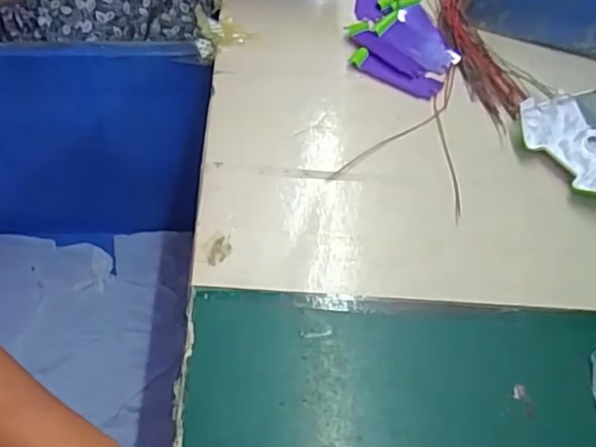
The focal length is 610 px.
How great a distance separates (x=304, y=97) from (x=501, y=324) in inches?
9.49

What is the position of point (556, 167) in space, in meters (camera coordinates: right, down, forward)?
(0.195, -0.042, 0.501)

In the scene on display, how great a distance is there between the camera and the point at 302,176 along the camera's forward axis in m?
0.48

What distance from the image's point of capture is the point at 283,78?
21.43 inches

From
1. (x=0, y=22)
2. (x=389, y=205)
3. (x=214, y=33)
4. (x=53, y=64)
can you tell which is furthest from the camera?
(x=0, y=22)

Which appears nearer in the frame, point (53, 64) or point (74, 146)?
point (53, 64)

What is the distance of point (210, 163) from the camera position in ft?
1.57

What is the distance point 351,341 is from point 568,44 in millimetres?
344

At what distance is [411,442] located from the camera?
0.38 m

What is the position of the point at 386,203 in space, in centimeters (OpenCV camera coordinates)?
(6.3, -1.4, 47.5)

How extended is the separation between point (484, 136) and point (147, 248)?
522 mm

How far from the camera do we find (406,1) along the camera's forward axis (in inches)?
23.31

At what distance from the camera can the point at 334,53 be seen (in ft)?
1.84

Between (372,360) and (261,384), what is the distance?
0.243 ft

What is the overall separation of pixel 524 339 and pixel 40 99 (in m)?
0.55

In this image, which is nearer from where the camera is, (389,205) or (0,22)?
(389,205)

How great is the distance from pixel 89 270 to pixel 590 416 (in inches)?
26.06

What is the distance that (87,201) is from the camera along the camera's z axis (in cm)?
83.2

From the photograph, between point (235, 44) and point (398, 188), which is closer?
point (398, 188)

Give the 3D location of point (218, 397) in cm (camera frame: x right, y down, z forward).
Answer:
(-5.2, 11.0, 38.2)

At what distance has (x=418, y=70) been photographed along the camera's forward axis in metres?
0.55

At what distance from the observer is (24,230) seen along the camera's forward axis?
2.836ft

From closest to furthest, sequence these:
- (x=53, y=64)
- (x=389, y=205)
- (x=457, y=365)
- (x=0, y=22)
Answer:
(x=457, y=365) < (x=389, y=205) < (x=53, y=64) < (x=0, y=22)
